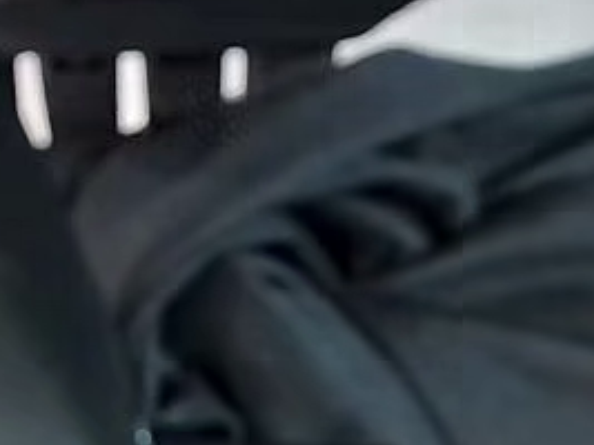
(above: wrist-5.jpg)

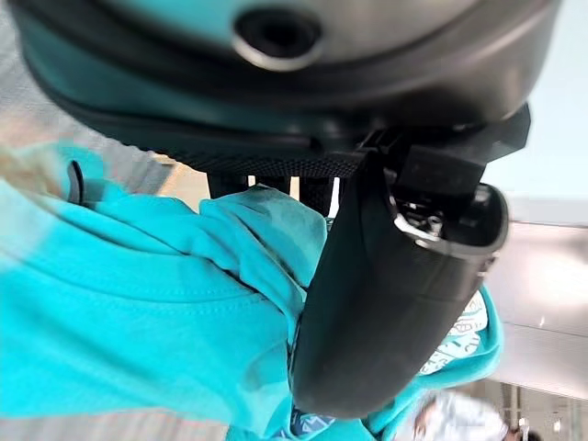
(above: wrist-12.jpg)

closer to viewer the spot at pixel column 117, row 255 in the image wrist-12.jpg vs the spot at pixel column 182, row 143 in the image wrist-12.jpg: The spot at pixel column 182, row 143 in the image wrist-12.jpg
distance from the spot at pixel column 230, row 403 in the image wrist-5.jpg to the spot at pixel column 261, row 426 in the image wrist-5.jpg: 0.7 cm
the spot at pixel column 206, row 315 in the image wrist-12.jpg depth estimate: 10.2 cm
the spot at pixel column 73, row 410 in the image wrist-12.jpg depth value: 10.2 cm
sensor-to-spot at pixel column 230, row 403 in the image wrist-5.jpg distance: 11.2 cm
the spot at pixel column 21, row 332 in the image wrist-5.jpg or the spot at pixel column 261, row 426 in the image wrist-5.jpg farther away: The spot at pixel column 261, row 426 in the image wrist-5.jpg
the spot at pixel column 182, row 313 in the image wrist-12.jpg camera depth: 10.1 cm
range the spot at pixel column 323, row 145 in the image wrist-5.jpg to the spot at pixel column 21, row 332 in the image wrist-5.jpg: 6.6 cm
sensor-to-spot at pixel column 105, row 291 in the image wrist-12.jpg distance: 10.1 cm
